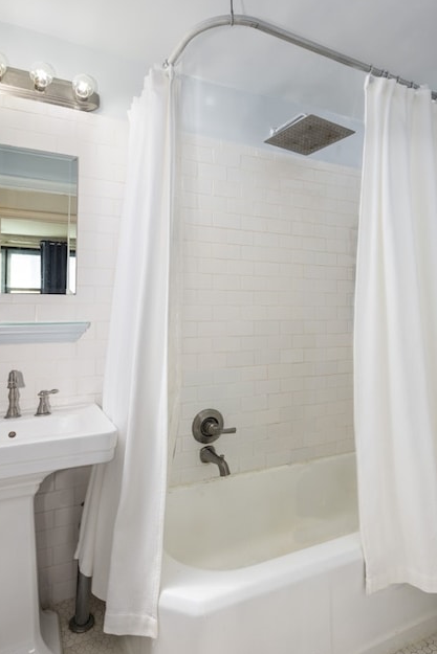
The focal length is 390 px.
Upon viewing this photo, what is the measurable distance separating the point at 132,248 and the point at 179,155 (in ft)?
1.19

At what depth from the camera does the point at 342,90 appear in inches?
85.6

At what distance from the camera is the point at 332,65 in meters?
1.96

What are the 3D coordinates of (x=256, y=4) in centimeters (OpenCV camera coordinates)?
(15, -135, 157)

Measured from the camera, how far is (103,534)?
4.58ft

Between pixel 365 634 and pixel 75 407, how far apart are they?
4.63ft

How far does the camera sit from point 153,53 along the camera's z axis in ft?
5.96

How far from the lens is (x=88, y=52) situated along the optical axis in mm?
1754

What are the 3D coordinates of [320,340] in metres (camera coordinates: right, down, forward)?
(0.60, 0.07, 2.34)

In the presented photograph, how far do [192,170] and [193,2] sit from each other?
2.60 ft

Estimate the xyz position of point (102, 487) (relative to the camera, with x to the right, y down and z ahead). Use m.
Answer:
(-0.44, 0.59, 1.43)

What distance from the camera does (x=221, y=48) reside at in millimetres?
1796

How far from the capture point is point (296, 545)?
6.82ft

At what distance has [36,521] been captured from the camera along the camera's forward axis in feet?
5.54

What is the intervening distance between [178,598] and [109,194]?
1598mm

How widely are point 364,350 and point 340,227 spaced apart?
119 cm

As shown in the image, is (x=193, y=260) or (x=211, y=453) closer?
(x=193, y=260)

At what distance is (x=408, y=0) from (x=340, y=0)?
27 centimetres

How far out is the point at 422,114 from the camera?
1517 millimetres

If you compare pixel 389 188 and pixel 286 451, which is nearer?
pixel 389 188

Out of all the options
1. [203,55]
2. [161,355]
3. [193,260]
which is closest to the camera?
[161,355]

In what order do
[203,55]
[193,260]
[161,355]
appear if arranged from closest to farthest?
[161,355] → [193,260] → [203,55]

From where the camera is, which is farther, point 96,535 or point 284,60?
point 284,60
